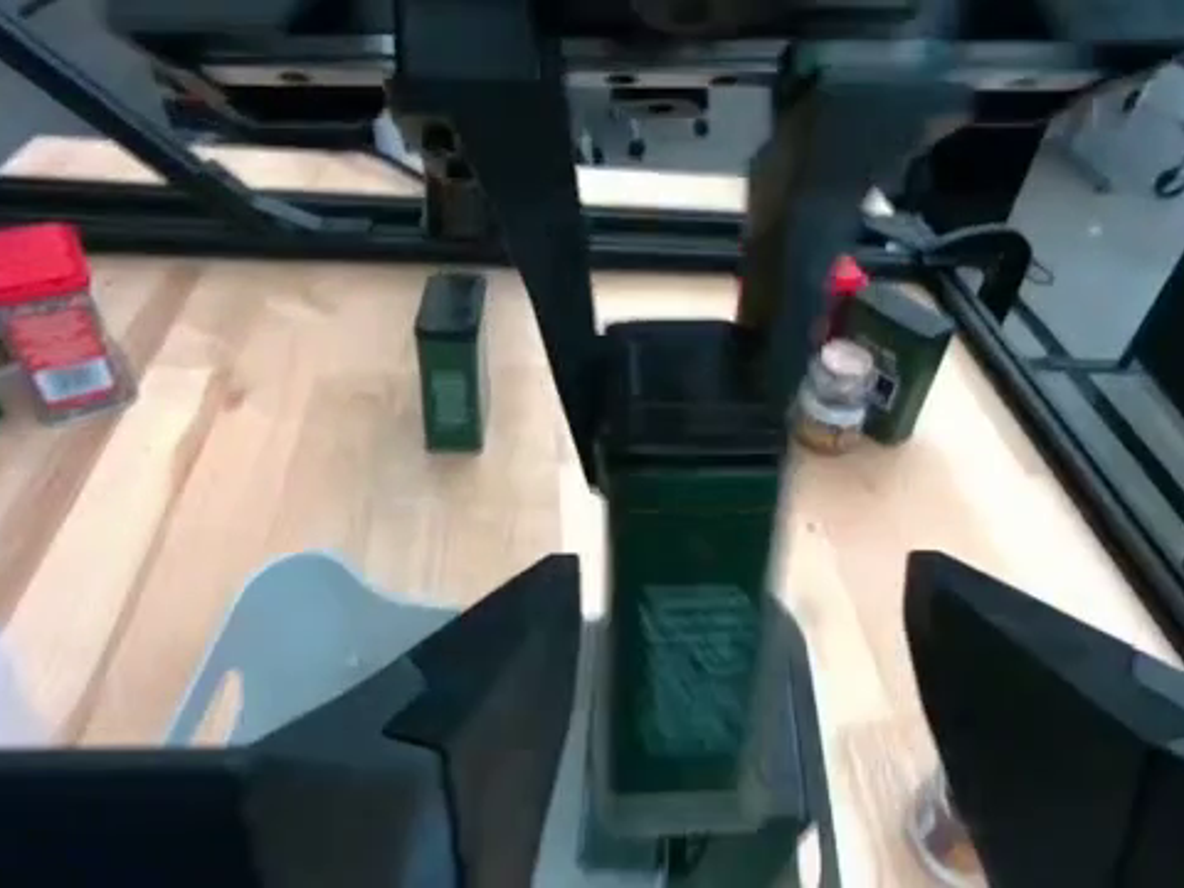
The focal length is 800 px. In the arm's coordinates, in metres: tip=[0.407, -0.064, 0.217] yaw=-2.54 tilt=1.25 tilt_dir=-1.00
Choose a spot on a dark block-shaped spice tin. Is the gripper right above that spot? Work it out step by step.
Dark block-shaped spice tin: pixel (686, 580)
Spot straight below the gripper: (689, 806)
Error right in the picture ≈ -0.005 m
Error up in the picture ≈ 0.016 m
Picture right, in the arm's axes = (cos(yaw), sin(yaw)) = (cos(-2.54), sin(-2.54)) = (-0.824, -0.566)
Picture up, in the arm's axes = (-sin(yaw), cos(yaw)) = (0.566, -0.824)
Move = error right * picture right + error up * picture up = -0.005 * (-0.824, -0.566) + 0.016 * (0.566, -0.824) = (0.013, -0.010) m
Goal = tip + move = (0.407, -0.064) + (0.013, -0.010) = (0.420, -0.074) m
Distance to move = sqrt(0.013^2 + (-0.010)^2) = 0.016 m
Lined up (within 0.02 m)? 0.016 < 0.02, so yes
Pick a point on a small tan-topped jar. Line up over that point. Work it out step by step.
Small tan-topped jar: pixel (837, 395)
Spot straight below the gripper: (689, 806)
Error right in the picture ≈ 0.102 m
Error up in the picture ≈ 0.294 m
Picture right, in the arm's axes = (cos(yaw), sin(yaw)) = (cos(-2.54), sin(-2.54)) = (-0.824, -0.566)
Picture up, in the arm's axes = (-sin(yaw), cos(yaw)) = (0.566, -0.824)
Move = error right * picture right + error up * picture up = 0.102 * (-0.824, -0.566) + 0.294 * (0.566, -0.824) = (0.082, -0.300) m
Goal = tip + move = (0.407, -0.064) + (0.082, -0.300) = (0.489, -0.364) m
Distance to move = sqrt(0.082^2 + (-0.300)^2) = 0.311 m
Already lined up (within 0.02 m)? 0.311 >= 0.02, so no
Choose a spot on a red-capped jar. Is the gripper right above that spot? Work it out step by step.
Red-capped jar: pixel (38, 309)
Spot straight below the gripper: (689, 806)
Error right in the picture ≈ -0.302 m
Error up in the picture ≈ 0.265 m
Picture right, in the arm's axes = (cos(yaw), sin(yaw)) = (cos(-2.54), sin(-2.54)) = (-0.824, -0.566)
Picture up, in the arm's axes = (-sin(yaw), cos(yaw)) = (0.566, -0.824)
Move = error right * picture right + error up * picture up = -0.302 * (-0.824, -0.566) + 0.265 * (0.566, -0.824) = (0.399, -0.047) m
Goal = tip + move = (0.407, -0.064) + (0.399, -0.047) = (0.806, -0.111) m
Distance to move = sqrt(0.399^2 + (-0.047)^2) = 0.402 m
Lined up (within 0.02 m)? 0.402 >= 0.02, so no
